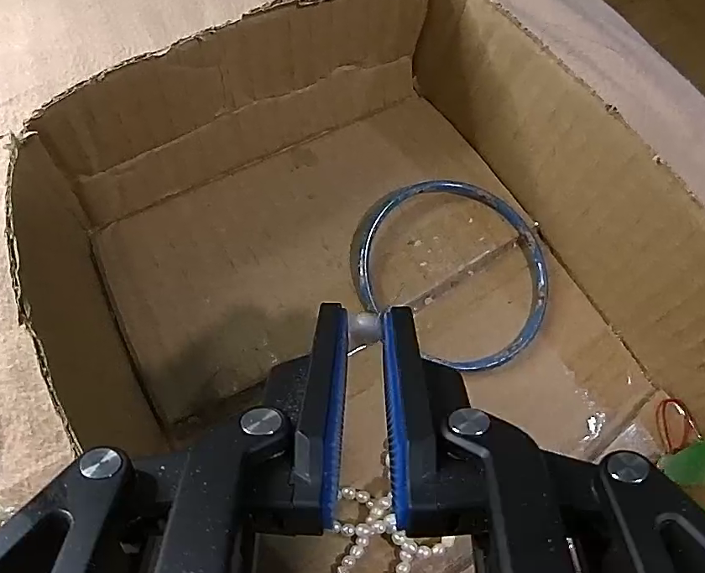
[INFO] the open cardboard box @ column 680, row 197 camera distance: 0.14 m.
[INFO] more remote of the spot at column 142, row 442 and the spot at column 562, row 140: The spot at column 562, row 140.
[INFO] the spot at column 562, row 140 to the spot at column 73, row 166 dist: 0.17 m.
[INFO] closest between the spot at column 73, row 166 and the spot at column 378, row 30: The spot at column 73, row 166.
